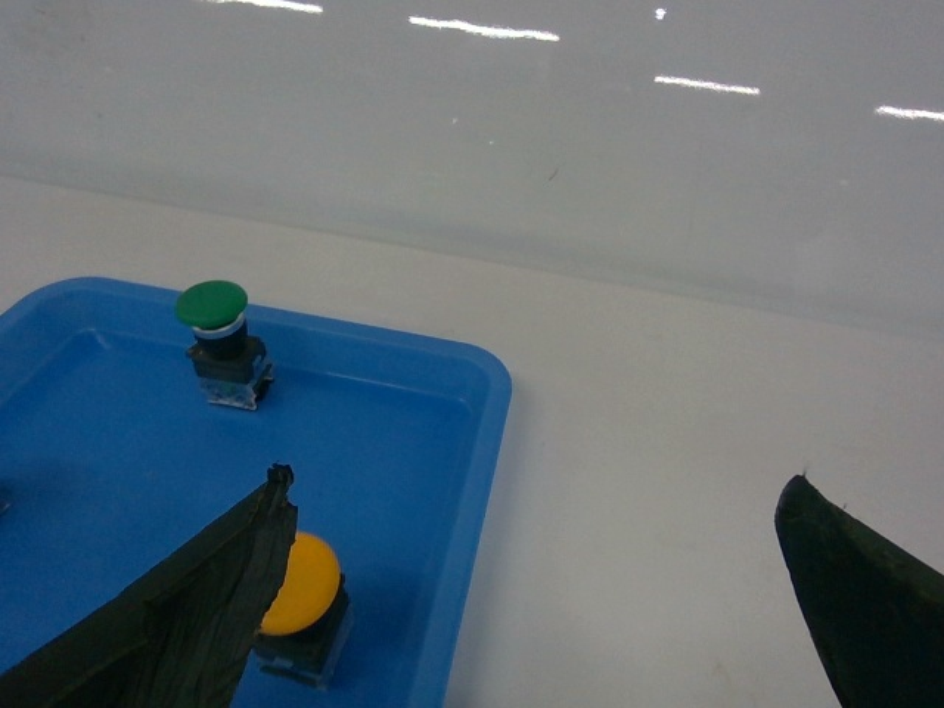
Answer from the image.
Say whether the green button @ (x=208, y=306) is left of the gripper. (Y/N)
Y
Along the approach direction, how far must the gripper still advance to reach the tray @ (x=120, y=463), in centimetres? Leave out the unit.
18.0
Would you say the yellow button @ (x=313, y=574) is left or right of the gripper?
left
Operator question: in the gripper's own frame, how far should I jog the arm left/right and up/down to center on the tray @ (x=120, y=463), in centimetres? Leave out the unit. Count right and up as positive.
-21.2, -14.1
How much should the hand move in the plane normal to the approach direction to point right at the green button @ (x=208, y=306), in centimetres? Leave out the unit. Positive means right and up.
-15.7, -5.9
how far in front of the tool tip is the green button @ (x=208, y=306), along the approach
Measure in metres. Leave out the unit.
0.212
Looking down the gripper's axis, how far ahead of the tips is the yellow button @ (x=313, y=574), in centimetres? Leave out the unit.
7.3
